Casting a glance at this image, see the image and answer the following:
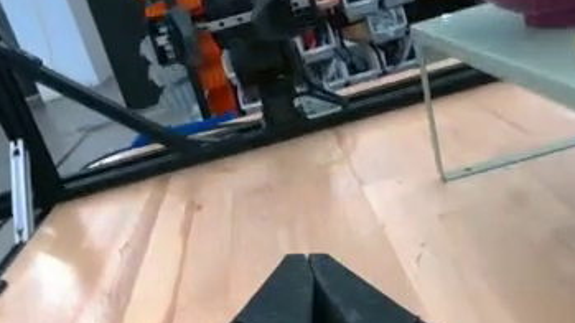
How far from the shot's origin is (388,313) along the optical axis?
76 millimetres

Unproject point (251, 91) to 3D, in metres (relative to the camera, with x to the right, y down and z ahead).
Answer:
(-0.052, -0.098, 0.752)

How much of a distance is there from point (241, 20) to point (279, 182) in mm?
191

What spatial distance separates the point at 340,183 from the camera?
1.937ft

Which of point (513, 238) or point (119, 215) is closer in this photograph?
point (513, 238)

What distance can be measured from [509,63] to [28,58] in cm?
62.8

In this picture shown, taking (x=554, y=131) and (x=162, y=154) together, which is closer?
(x=554, y=131)

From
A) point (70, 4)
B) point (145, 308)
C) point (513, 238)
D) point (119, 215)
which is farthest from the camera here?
point (70, 4)

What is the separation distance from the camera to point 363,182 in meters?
0.58

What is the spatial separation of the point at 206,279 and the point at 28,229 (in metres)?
0.35

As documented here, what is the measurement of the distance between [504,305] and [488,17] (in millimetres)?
229

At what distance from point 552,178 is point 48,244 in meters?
0.57

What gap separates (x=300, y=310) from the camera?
78 mm

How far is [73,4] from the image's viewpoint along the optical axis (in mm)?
4551

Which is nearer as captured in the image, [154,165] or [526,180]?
[526,180]

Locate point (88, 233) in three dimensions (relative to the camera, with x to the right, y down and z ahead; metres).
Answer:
(-0.250, 0.090, 0.648)

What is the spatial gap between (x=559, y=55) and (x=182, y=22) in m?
0.38

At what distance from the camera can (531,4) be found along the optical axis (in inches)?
13.09

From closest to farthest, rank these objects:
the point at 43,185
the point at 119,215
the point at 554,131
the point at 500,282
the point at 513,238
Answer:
the point at 500,282 → the point at 513,238 → the point at 554,131 → the point at 119,215 → the point at 43,185

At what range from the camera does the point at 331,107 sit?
0.78 meters

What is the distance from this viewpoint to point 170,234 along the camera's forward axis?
1.905 ft

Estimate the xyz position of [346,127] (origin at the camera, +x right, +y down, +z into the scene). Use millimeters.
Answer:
(81, -47, 759)

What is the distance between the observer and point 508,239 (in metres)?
0.42
